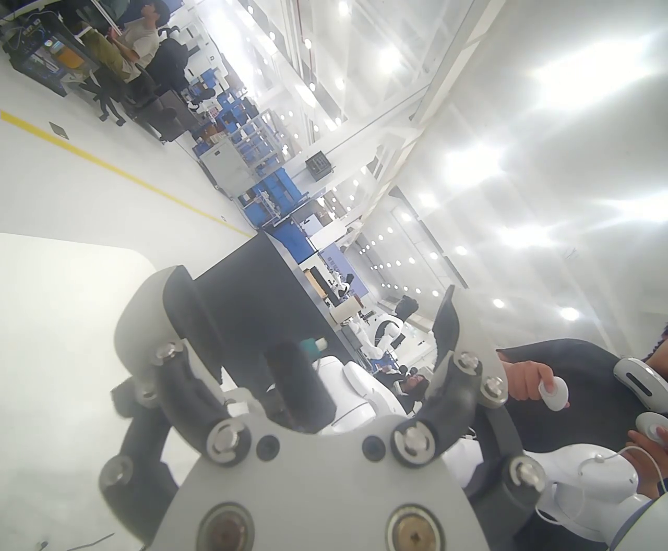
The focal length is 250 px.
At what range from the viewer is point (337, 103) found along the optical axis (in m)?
5.814

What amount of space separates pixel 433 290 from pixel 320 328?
677.7cm

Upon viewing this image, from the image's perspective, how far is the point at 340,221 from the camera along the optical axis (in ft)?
22.292

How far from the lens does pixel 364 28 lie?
4.085 m

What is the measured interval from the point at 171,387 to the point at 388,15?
5.614 metres

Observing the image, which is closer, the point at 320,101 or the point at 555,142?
the point at 555,142

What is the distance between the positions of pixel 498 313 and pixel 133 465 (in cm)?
701.3

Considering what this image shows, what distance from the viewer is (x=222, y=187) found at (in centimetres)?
516.6

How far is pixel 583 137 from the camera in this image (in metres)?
2.821

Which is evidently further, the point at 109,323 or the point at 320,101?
the point at 320,101

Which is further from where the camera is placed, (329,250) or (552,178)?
(329,250)

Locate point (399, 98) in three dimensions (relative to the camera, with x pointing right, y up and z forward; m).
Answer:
(1.403, 3.286, 4.534)

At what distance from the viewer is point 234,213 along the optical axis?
206.06 inches

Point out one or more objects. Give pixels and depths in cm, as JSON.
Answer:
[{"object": "ceiling lights", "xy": [573, 69], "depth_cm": 249.3}]

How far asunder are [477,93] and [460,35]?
0.869m

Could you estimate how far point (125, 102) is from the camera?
2.789 metres

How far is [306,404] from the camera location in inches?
6.54

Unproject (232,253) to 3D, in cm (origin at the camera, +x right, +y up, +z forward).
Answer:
(-32.3, 7.7, 88.1)
